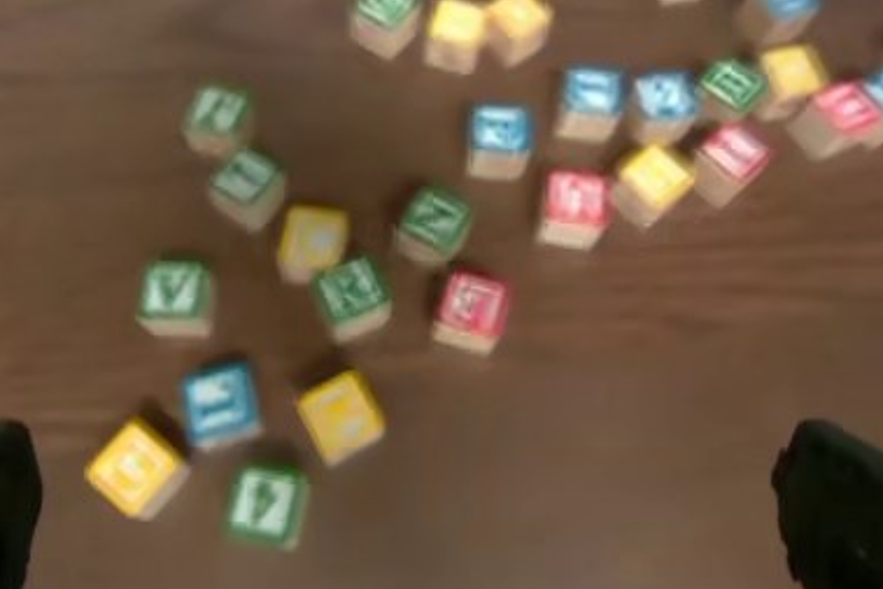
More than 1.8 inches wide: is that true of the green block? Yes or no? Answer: No
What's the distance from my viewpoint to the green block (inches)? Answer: 13
